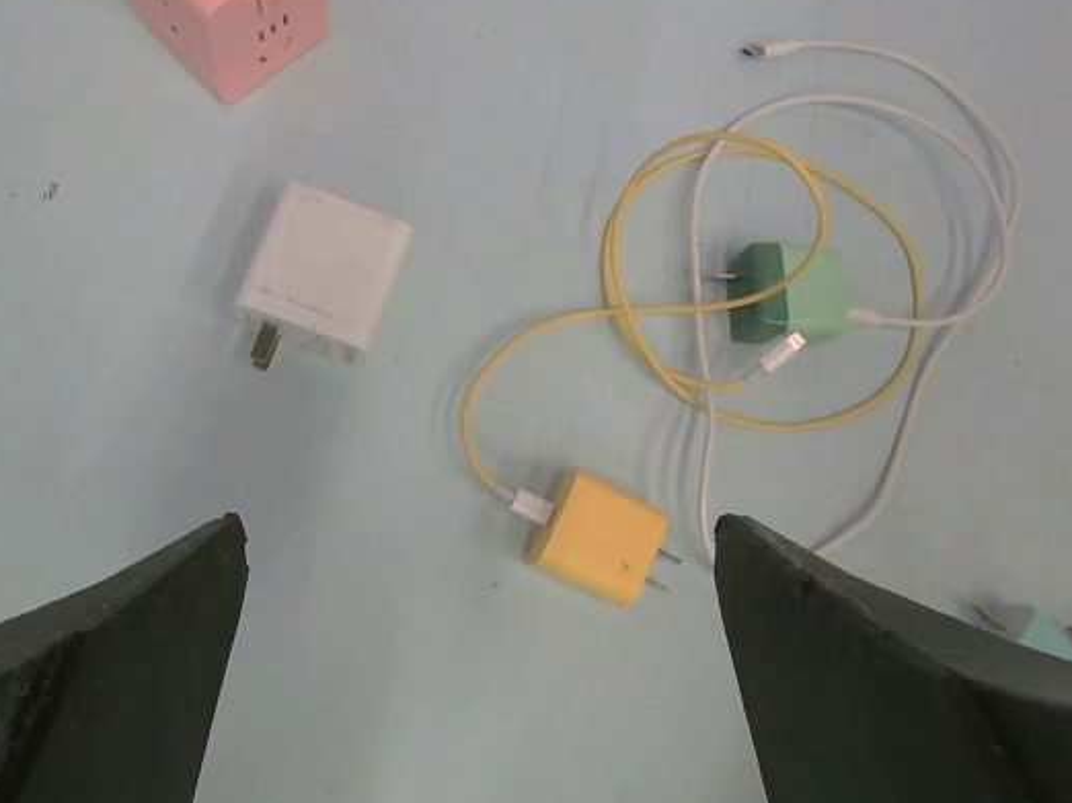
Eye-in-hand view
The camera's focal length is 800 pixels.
(1) If a strip of tape covers one side edge of the picture far enough to hide the yellow plug near (600,541) but not the pink cube socket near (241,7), which edge is it on: left or right?
Solution: Right.
(2) After a quarter turn clockwise of the image, which of the white charger or the pink cube socket lies closer to the right edge?
Solution: The pink cube socket.
(3) To decrease the gap between the yellow plug near (600,541) and the white charger by moving only the yellow plug near (600,541), do I sweep it right or left in the image?
Solution: Left.
(4) If the image were flipped left-to-right, on which side of the pink cube socket would the green plug near (812,309) be, left or right?
Solution: Left.
(5) If this image had been mistakenly mirrored left-to-right, on which side of the green plug near (812,309) would the white charger appear, right or left?
Solution: Right.
(6) If detections are sorted by top-left-origin y in ascending order, which comes first, the green plug near (812,309) or the pink cube socket?
Solution: The pink cube socket.
